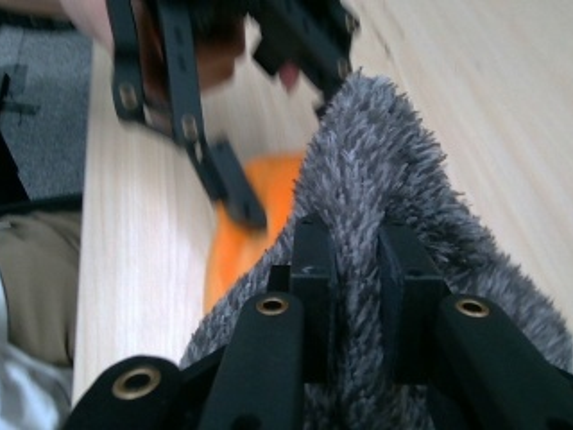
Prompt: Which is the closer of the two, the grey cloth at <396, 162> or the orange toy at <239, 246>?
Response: the grey cloth

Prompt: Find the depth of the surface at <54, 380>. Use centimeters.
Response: 29 cm

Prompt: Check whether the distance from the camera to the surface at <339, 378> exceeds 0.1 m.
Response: no

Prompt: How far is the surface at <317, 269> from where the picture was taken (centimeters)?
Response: 7 cm

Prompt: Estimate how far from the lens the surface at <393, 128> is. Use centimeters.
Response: 9 cm

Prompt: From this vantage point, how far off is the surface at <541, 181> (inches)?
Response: 11 in

